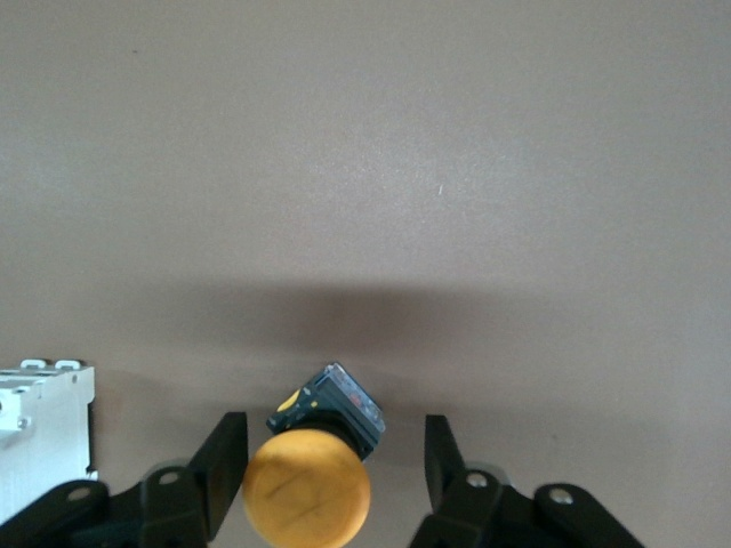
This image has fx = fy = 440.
Input: Judge whether point x=256, y=440 lies more than 8.8 cm away from the camera.
Output: Yes
Input: Find out if point x=97, y=161 is farther than 12 cm from the camera
Output: Yes
Input: What's the distance from my viewpoint to point x=460, y=425?
Output: Around 20.3 cm
Input: closer to camera: point x=504, y=180 or point x=432, y=460?
Output: Point x=432, y=460
Input: How far apart are point x=255, y=513 and point x=256, y=440 in real space, point to point?
Output: Around 8.2 cm
